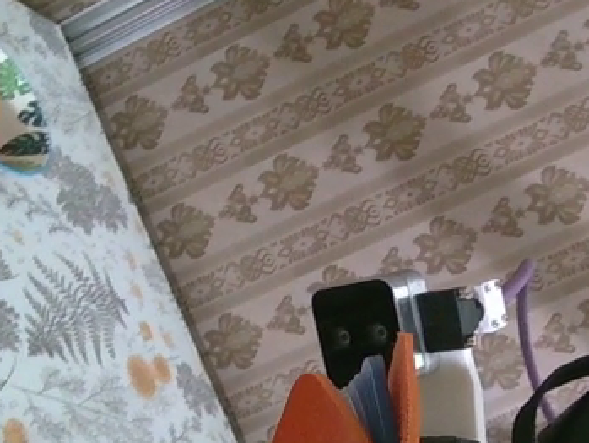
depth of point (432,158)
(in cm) 73.5
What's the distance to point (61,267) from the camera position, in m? 0.561
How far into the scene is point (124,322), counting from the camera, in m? 0.611
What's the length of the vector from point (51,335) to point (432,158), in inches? 17.1
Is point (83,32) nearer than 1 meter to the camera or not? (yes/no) yes
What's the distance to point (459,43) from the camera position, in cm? 73.6
